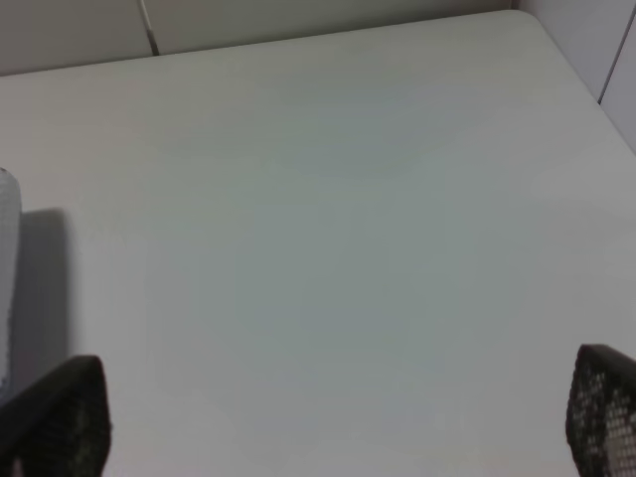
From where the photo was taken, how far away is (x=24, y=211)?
519mm

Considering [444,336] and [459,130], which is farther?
[459,130]

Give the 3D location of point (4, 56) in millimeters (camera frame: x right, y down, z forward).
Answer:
(-329, -190, 634)

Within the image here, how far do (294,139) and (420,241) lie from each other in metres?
0.165

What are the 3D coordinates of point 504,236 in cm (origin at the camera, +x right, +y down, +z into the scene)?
(14.5, -0.2, 48.1)

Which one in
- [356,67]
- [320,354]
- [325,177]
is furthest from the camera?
[356,67]

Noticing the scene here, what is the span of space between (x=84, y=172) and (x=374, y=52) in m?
0.319

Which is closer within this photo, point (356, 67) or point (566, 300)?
point (566, 300)

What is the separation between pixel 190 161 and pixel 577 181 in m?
0.339

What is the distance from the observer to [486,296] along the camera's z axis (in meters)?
0.445

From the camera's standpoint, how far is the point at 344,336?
42.8 centimetres

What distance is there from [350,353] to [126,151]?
0.294 m

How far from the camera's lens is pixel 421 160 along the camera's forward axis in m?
0.540

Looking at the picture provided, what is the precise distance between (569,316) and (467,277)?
75 millimetres

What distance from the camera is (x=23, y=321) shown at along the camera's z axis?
44.7cm

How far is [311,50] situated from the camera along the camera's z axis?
65.6 cm

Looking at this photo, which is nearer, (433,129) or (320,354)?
(320,354)

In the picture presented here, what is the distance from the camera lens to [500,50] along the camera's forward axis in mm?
641

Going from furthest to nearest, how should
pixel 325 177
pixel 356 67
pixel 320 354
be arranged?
pixel 356 67 > pixel 325 177 > pixel 320 354

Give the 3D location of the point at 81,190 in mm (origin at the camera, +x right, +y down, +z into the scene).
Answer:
(-209, -43, 532)

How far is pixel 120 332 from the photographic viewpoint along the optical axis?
0.438 m

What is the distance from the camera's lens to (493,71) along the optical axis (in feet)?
2.032
